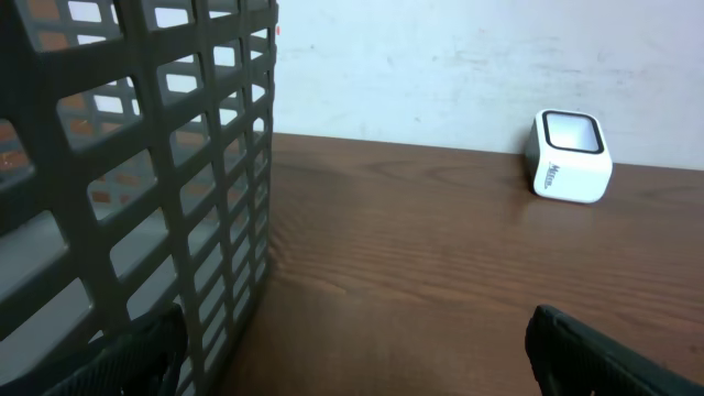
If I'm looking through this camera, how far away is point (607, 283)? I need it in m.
Around 0.342 metres.
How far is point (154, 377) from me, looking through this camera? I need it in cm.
Approximately 8.4 centimetres.
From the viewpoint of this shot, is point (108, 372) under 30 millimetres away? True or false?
false
